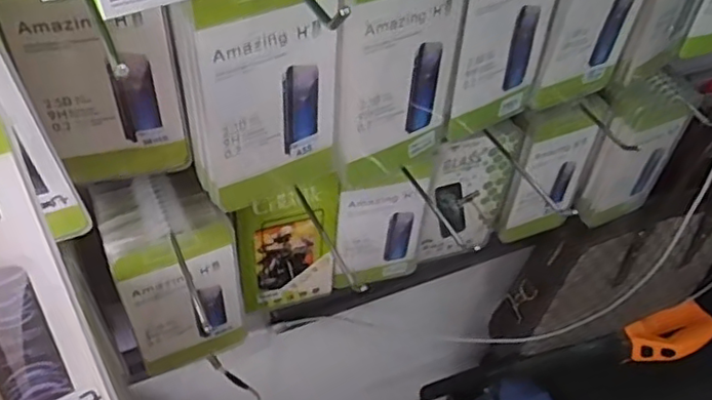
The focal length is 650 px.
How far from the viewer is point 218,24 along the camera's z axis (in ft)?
1.124

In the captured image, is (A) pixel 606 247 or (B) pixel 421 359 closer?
(A) pixel 606 247

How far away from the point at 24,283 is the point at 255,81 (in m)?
0.176

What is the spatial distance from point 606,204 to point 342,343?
24.44 inches

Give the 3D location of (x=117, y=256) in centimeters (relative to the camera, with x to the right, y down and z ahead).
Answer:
(-17.0, 4.0, 46.0)

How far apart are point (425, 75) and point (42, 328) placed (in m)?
0.282

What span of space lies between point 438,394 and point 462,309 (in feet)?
0.712

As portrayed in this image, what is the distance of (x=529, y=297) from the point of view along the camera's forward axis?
3.013ft

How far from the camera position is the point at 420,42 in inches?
16.36

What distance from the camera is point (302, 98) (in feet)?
1.350

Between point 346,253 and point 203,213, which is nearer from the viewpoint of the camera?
point 203,213

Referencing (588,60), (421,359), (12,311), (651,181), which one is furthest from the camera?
(421,359)

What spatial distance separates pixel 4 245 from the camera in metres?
0.255

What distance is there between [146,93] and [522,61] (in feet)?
0.915

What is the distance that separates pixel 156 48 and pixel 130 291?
18.5cm

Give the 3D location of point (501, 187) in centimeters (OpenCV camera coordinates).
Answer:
(14.5, -1.3, 64.7)

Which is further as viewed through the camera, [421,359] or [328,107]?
[421,359]

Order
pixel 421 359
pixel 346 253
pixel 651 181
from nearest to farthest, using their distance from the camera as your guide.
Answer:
pixel 346 253 < pixel 651 181 < pixel 421 359

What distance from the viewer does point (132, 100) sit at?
42.1cm

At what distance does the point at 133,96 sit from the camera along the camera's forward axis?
420 mm

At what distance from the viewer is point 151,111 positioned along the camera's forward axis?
0.429 m

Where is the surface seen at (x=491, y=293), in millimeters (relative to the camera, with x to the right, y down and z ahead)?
(225, 155, 1070)

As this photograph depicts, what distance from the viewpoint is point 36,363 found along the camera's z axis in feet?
0.864
